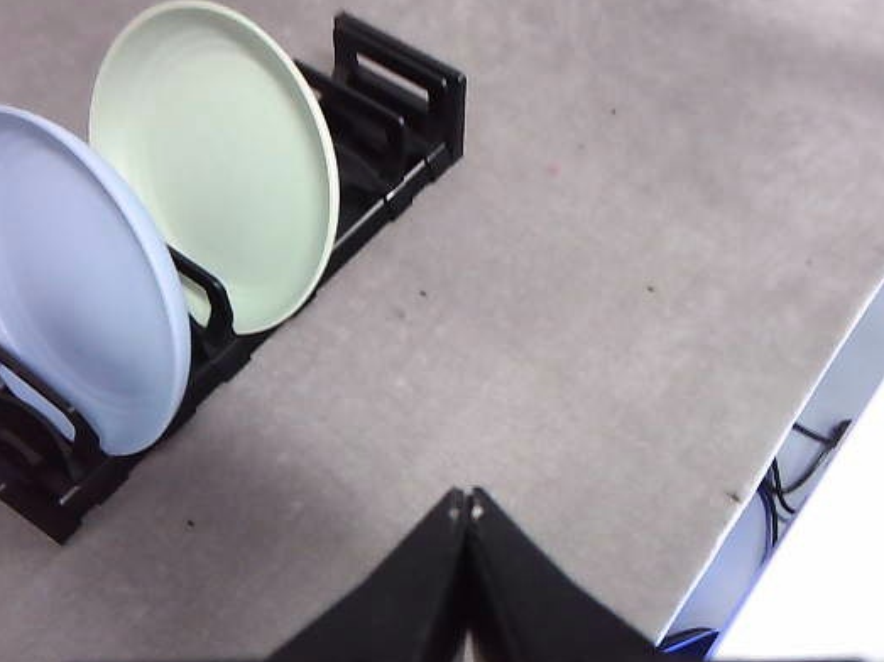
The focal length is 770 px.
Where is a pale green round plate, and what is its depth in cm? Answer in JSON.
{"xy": [207, 120], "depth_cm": 48.2}
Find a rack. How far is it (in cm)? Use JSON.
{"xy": [391, 100], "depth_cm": 58.9}
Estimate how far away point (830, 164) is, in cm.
62.4
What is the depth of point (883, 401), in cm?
51.4
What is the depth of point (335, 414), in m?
0.50
